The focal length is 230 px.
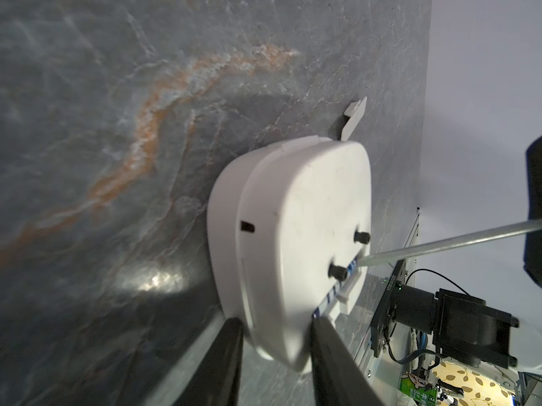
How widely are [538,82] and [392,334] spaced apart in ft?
1.642

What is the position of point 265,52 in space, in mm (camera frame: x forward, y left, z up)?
(109, 3, 68)

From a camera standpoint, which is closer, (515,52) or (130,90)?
(130,90)

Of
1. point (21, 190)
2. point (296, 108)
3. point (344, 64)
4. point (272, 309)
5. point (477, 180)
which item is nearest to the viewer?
point (21, 190)

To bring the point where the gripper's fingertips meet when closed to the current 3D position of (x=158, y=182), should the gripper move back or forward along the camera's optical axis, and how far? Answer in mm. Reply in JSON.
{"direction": "back", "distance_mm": 18}

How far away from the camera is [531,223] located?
102mm

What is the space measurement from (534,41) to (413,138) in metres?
0.241

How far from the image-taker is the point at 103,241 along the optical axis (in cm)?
6.7

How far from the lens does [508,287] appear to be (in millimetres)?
556

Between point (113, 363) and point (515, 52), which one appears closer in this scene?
point (113, 363)

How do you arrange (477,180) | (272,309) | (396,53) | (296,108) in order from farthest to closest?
(477,180) > (396,53) > (296,108) > (272,309)

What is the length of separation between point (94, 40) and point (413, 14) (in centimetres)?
43.1

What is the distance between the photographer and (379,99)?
0.814 ft

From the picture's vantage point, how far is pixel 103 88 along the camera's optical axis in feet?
0.207

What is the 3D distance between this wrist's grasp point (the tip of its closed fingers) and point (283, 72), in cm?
11.7

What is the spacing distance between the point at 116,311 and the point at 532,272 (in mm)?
187

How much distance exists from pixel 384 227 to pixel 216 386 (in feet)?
1.046

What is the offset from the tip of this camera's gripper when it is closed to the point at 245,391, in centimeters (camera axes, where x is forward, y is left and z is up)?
(2.9, 1.5, -4.6)

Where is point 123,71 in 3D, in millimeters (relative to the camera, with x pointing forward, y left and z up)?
(66, 43, 36)

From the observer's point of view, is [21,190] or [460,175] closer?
[21,190]

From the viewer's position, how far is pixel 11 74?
5.1 cm

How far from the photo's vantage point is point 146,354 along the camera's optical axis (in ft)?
0.265

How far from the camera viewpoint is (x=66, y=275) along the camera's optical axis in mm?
62

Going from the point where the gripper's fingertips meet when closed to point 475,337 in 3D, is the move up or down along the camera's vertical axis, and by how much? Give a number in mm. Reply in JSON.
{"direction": "down", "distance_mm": 114}

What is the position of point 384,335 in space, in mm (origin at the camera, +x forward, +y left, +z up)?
(371, -185, -201)

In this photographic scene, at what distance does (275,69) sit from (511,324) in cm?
40.5

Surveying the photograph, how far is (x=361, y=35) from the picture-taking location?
0.192 meters
